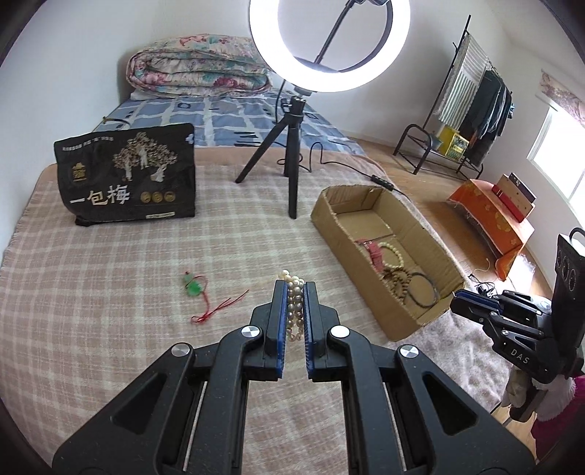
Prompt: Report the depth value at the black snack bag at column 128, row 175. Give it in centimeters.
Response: 25.1 centimeters.

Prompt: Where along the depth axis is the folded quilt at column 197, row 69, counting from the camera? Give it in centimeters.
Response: 76.0 centimeters.

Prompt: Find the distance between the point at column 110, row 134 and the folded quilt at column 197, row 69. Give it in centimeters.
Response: 84.7 centimeters.

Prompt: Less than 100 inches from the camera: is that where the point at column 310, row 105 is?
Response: Yes.

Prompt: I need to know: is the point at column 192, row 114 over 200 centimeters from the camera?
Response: No.

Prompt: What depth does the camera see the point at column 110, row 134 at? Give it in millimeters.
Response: 201 millimeters.

